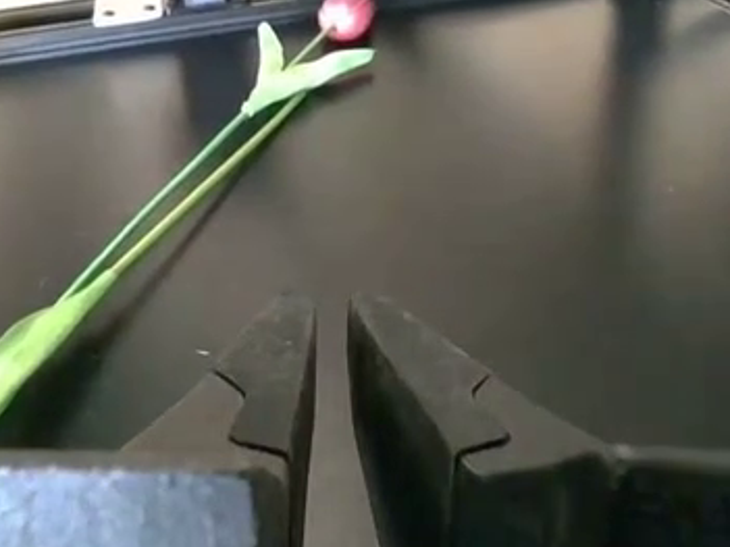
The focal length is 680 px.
Query: My fingers need to get to the red tulip. Left or right, up or down, forward or back, by how much each? Answer in a sentence.
Result: Head 3.7 centimeters to the right, 2.3 centimeters up and 37.9 centimeters forward.
Query: How far is the leaf near [304, 75] from my fingertips? Tell me briefly.
Result: 31.1 centimeters in a straight line.
